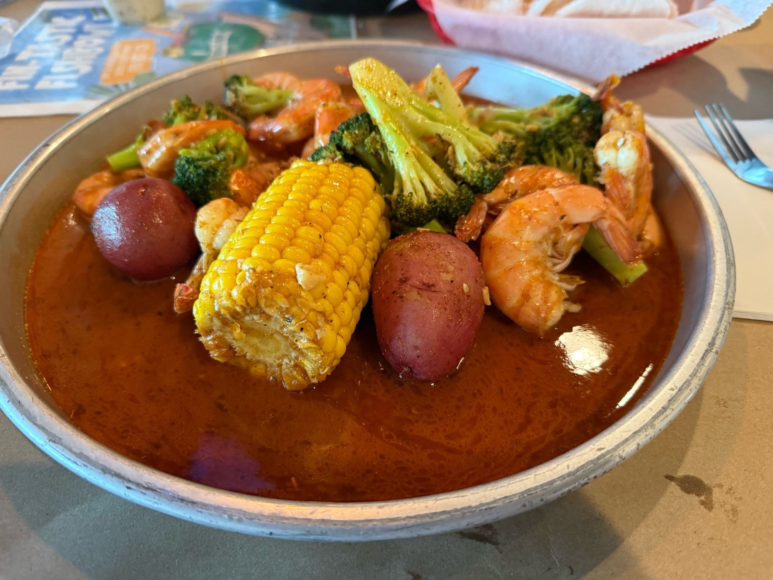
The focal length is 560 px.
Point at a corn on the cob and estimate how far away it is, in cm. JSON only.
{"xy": [295, 273], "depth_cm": 17.1}
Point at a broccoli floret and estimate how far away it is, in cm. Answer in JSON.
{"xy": [420, 148], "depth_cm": 22.3}
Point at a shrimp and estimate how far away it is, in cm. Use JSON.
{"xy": [545, 250], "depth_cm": 21.1}
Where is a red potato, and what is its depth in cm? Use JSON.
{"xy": [426, 304], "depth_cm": 18.5}
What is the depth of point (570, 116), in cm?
24.5
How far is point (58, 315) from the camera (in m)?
0.214
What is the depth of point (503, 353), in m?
0.204
